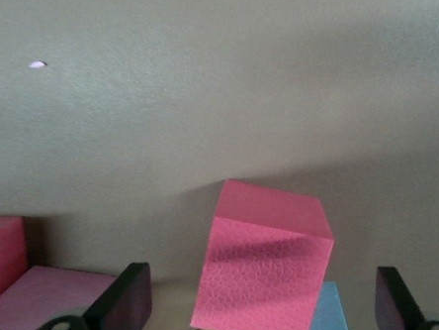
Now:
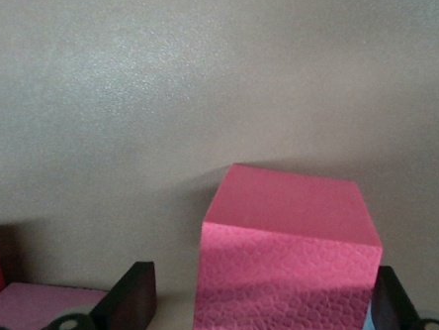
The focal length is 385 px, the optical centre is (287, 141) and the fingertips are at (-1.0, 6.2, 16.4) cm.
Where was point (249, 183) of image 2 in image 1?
[241, 194]
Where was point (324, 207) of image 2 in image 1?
[295, 213]
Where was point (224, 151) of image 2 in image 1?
[222, 168]
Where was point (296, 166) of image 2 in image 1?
[277, 182]
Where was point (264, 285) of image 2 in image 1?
[251, 264]
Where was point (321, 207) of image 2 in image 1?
[293, 213]
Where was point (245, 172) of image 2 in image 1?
[237, 186]
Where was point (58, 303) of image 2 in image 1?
[72, 285]
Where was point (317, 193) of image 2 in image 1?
[291, 203]
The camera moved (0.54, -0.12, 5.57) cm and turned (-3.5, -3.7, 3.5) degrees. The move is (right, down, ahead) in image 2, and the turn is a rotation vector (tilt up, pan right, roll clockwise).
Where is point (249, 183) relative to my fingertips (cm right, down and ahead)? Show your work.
Match in image 1: (241, 194)
Lens distortion: small
With the camera's turn undone = (241, 194) rotated by (3.5, 3.7, -3.5) degrees = (269, 172)
Parallax in x = 269 - 249 = 20 px
Pixels from centre = 269 - 287 = -18 px
Depth = (focal length × move right - pixels from centre × move ahead) / parallax = (385 × 0.54 - (-18) × 5.57) / 20 = (207.9 - (-100.26)) / 20 = 308.16 / 20 = 15.4 cm
Right of the camera = (x - centre x) × depth / focal length = (249 - 287) × 15.4 / 385 = -1.5 cm
Down from the camera = (y - centre y) × depth / focal length = (183 - 141) × 15.4 / 385 = 1.7 cm
From the fingertips = (right, down, depth) - fingertips = (-1.5, 1.7, 15.4) - (-1.0, 6.2, 16.4) = (-0.5, -4.5, -1.0) cm
Between the fingers? no
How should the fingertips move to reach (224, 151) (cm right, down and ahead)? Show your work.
Match in image 1: (222, 168)
Lens distortion: small
With the camera's turn undone = (222, 168) rotated by (3.5, 3.7, -3.5) degrees = (248, 147)
Parallax in x = 248 - 224 = 24 px
Pixels from centre = 248 - 287 = -39 px
Depth = (focal length × move right - pixels from centre × move ahead) / parallax = (385 × 0.54 - (-39) × 5.57) / 24 = (207.9 - (-217.23)) / 24 = 425.13 / 24 = 17.7 cm
Right of the camera = (x - centre x) × depth / focal length = (224 - 287) × 17.7 / 385 = -2.9 cm
Down from the camera = (y - centre y) × depth / focal length = (151 - 141) × 17.7 / 385 = 0.5 cm
From the fingertips = (right, down, depth) - fingertips = (-2.9, 0.5, 17.7) - (-1.0, 6.2, 16.4) = (-1.9, -5.7, 1.3) cm
Between the fingers? no
